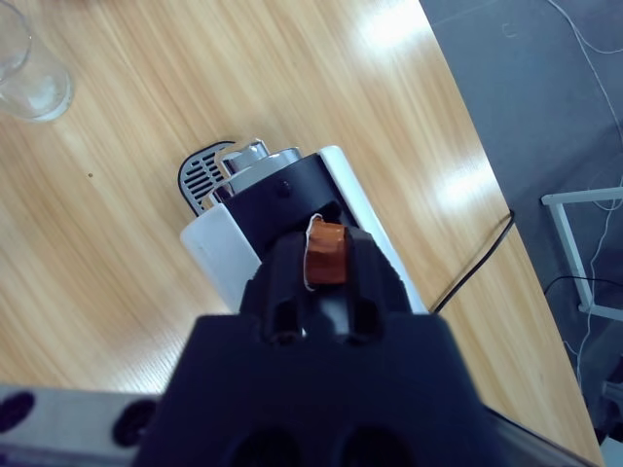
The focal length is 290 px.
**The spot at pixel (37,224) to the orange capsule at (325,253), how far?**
Around 32 cm, point to point.

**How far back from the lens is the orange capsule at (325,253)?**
Its depth is about 11 cm.

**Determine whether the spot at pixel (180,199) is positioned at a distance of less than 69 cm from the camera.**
yes

